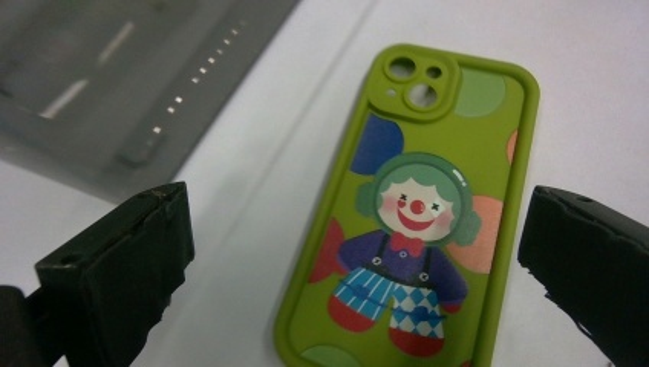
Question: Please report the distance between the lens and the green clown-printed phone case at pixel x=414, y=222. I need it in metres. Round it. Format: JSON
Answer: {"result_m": 0.13}

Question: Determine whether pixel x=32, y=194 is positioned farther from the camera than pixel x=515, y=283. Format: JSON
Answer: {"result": true}

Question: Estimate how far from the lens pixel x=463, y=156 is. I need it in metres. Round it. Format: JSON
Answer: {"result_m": 0.14}

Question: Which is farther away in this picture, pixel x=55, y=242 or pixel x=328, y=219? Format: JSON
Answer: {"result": "pixel x=55, y=242"}

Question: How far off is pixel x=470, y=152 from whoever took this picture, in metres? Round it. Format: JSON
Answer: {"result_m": 0.14}

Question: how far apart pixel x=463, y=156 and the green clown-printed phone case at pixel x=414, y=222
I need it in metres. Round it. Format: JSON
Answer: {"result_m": 0.04}

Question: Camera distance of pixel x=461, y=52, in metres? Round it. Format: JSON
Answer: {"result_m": 0.17}

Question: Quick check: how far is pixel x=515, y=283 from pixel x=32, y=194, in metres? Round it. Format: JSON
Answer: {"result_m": 0.23}

